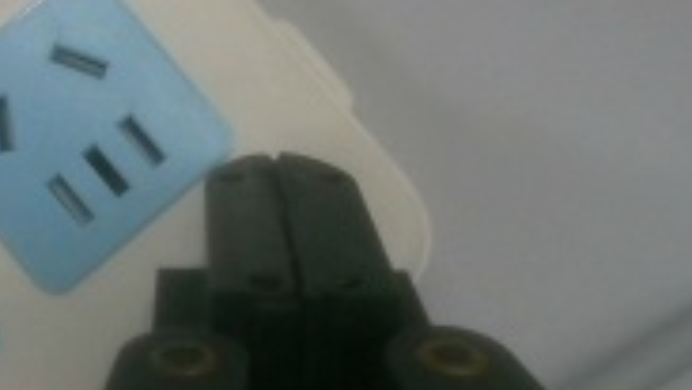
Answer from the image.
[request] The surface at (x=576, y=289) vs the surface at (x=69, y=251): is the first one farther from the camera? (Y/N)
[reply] Y
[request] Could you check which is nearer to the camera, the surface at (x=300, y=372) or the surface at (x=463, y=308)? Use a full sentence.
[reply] Of the surface at (x=300, y=372) and the surface at (x=463, y=308), nearest the camera position is the surface at (x=300, y=372).
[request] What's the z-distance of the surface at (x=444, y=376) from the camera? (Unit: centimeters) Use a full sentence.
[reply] Measured from the camera, the surface at (x=444, y=376) is 7.2 cm away.
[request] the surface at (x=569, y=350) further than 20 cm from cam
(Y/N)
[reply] N
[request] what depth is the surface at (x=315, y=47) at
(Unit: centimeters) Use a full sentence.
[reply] The surface at (x=315, y=47) has a depth from the camera of 14.9 cm.
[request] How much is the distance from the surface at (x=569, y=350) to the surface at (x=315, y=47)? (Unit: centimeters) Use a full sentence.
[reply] The surface at (x=315, y=47) lies at a distance from the surface at (x=569, y=350) of about 7.0 cm.
